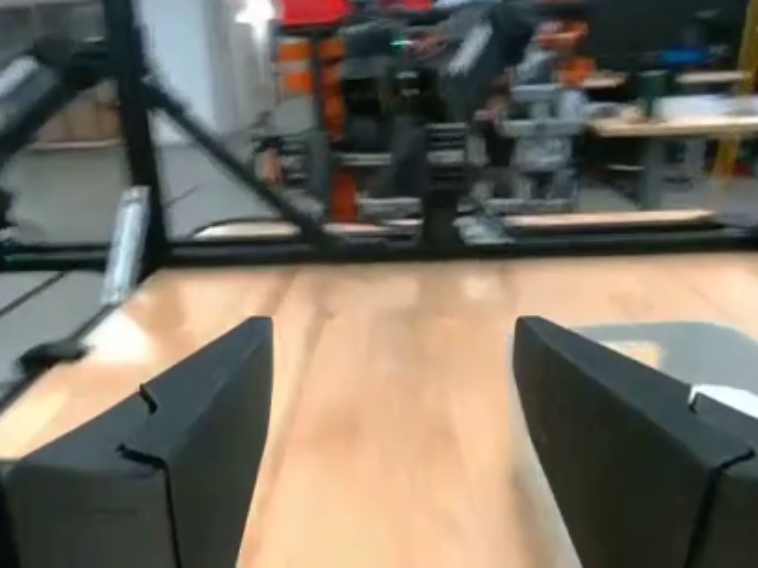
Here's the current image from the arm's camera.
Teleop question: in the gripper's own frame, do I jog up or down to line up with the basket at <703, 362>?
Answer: down
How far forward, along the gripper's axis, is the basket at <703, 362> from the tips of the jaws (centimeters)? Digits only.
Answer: 21.4
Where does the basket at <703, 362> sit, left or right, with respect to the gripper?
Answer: right
